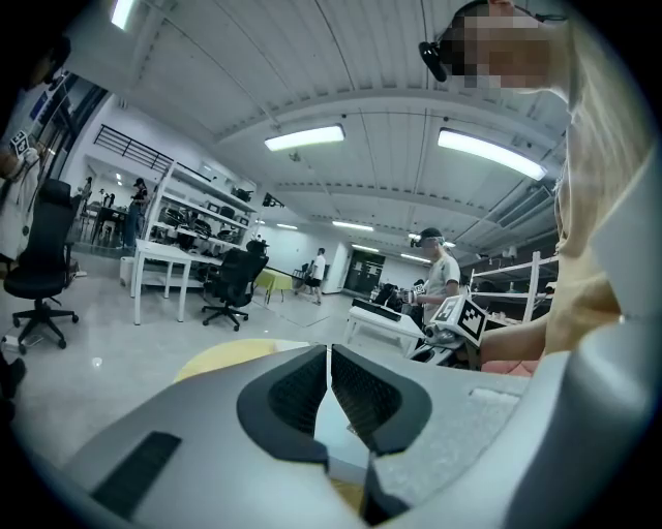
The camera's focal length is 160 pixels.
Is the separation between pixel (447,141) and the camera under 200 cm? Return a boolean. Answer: True
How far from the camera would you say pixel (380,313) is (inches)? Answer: 54.5 in.
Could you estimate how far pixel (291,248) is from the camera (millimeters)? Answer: 5660 mm.
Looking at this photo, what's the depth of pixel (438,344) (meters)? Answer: 0.222 m.
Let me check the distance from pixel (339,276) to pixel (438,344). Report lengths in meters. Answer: 5.271 m.
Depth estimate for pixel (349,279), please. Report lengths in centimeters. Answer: 536.6 cm.
